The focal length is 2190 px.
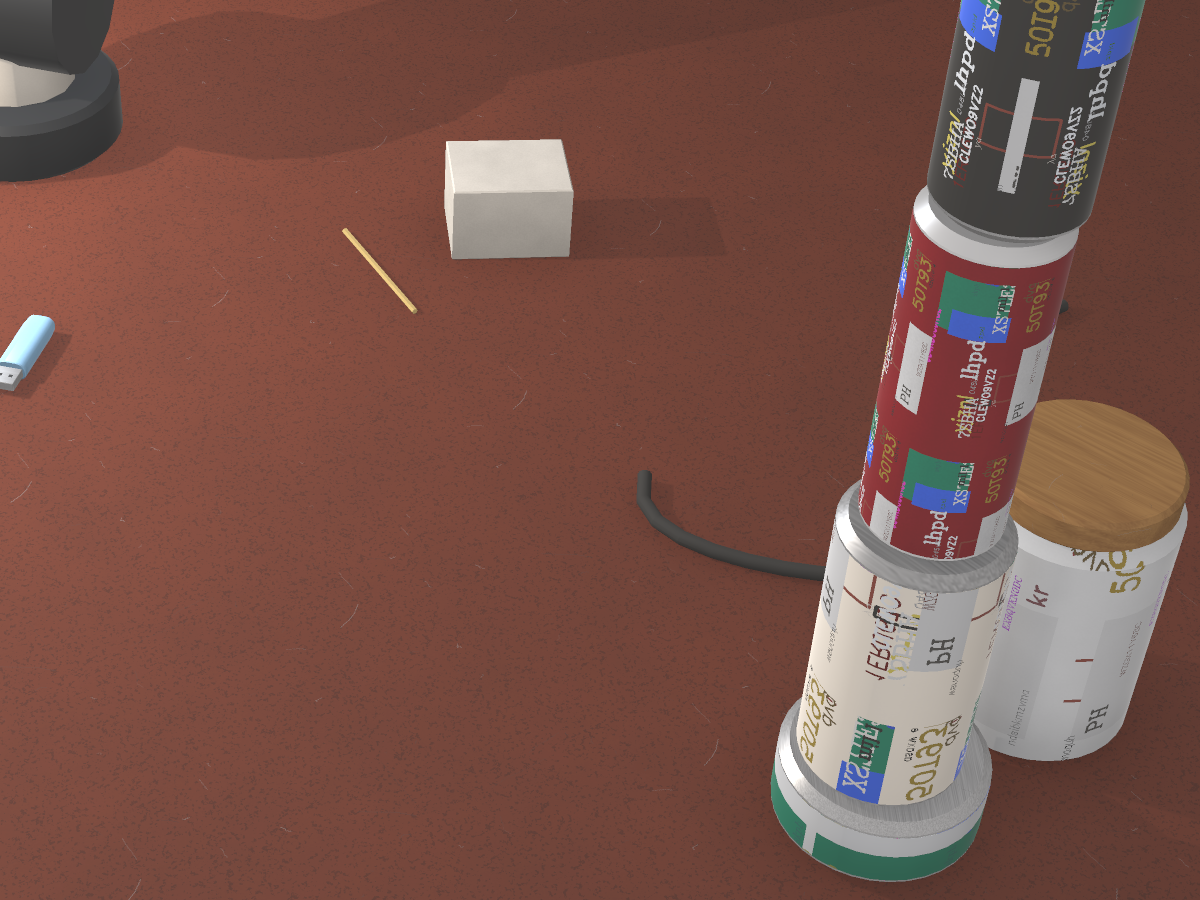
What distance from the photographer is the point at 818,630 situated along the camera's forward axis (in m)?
0.818

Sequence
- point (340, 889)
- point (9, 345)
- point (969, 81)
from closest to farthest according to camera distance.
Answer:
point (969, 81), point (340, 889), point (9, 345)

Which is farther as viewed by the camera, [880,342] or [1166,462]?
[880,342]

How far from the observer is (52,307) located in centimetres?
110.5

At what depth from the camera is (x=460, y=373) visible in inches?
42.75

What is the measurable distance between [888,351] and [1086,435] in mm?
164

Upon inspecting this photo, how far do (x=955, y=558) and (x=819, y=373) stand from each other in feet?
1.148

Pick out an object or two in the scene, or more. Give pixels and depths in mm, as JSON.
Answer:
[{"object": "can", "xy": [897, 663], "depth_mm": 789}]

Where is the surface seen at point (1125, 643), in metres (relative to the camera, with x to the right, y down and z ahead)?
(0.208, 0.077, 0.870)

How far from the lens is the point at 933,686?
31.33 inches

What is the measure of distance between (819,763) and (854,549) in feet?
0.353

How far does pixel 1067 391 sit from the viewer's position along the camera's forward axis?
1.108 meters

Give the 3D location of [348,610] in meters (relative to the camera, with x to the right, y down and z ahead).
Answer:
(-0.109, 0.070, 0.954)

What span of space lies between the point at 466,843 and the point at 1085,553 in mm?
265

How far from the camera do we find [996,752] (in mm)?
916

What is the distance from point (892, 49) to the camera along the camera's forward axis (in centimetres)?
136.2

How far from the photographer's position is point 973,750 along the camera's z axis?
868 mm

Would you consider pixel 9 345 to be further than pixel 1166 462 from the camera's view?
Yes
